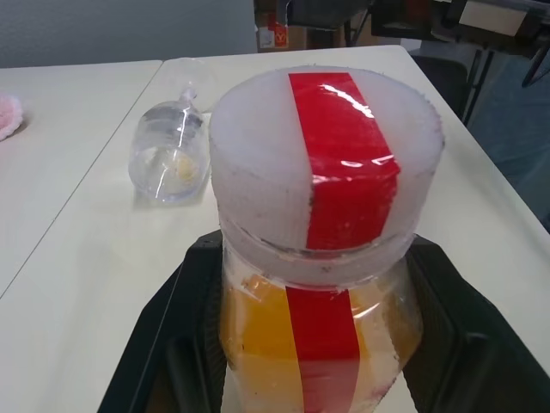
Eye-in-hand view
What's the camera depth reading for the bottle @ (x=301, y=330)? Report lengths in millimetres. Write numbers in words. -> sixty-one millimetres
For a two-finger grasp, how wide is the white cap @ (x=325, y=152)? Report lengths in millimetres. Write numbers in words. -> thirty-seven millimetres
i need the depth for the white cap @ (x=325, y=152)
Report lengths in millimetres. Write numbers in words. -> fifty-six millimetres
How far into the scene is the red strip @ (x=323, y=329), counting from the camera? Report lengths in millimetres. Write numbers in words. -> sixty-one millimetres
